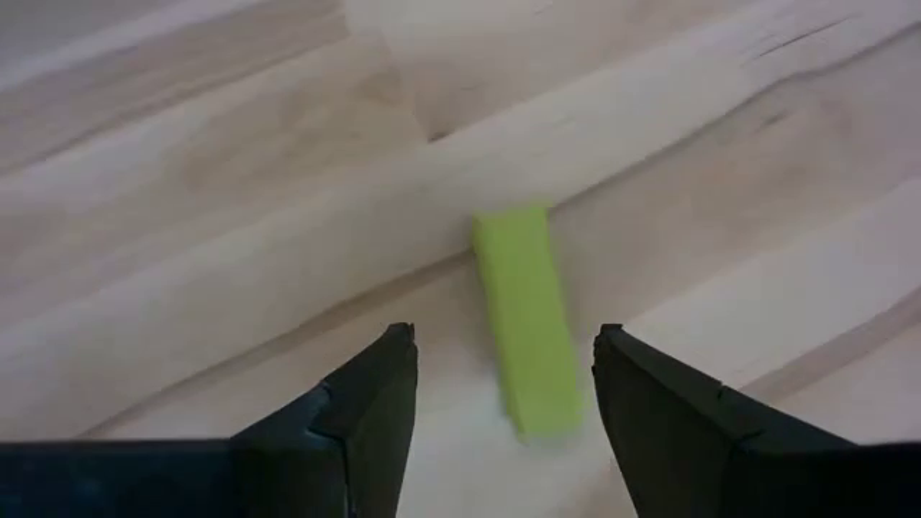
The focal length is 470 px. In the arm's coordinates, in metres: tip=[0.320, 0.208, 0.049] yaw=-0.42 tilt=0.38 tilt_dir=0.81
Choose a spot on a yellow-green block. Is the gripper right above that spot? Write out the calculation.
Yellow-green block: at (541, 386)
Where the gripper would land: (473, 319)
Gap right in the image ≈ 0.020 m
Gap up in the image ≈ -0.021 m
Image right, in the arm's axes = (cos(yaw), sin(yaw)) = (cos(-0.42), sin(-0.42)) = (0.913, -0.408)
Image up, in the arm's axes = (-sin(yaw), cos(yaw)) = (0.408, 0.913)
Move = gap right × image right + gap up × image up = 0.020 × (0.913, -0.408) + (-0.021) × (0.408, 0.913) = (0.010, -0.027) m
New position = tip + move = (0.320, 0.208) + (0.010, -0.027) = (0.330, 0.181) m
Distance to move = √(0.010² + (-0.027)²) = 0.029 m
Lined up (within 0.02 m)? 0.029 ≥ 0.02, so no
